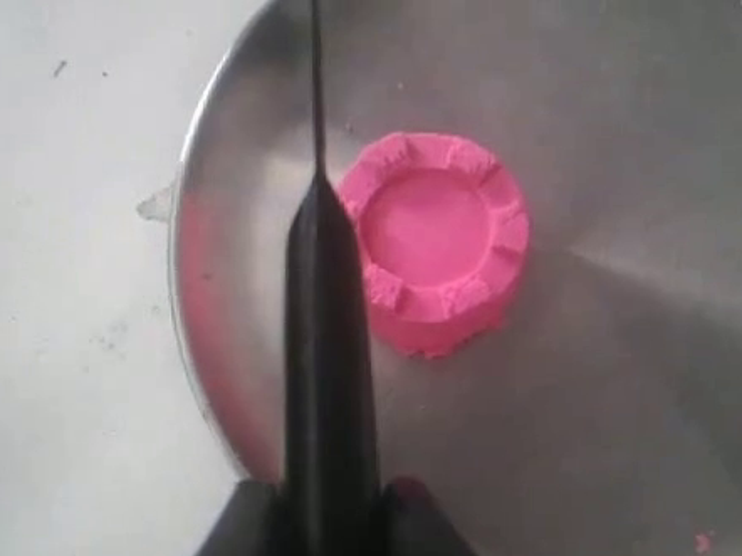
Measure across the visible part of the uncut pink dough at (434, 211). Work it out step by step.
Actual size ≈ 7.0 cm
Edge pixels: (415, 134), (468, 340)
Size in the image = √((468 - 415)² + (340 - 134)²) = 213 px
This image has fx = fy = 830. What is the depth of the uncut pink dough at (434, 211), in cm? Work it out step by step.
Depth = focal length · actual size / size in the image = 830 · 7.0 / 213 = 27.3 cm
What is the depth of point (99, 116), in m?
0.324
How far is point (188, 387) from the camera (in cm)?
29.3
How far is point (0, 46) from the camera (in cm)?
33.6
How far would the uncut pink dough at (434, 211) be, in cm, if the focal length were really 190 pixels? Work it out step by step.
Depth = focal length · actual size / size in the image = 190 · 7.0 / 213 = 6.2 cm
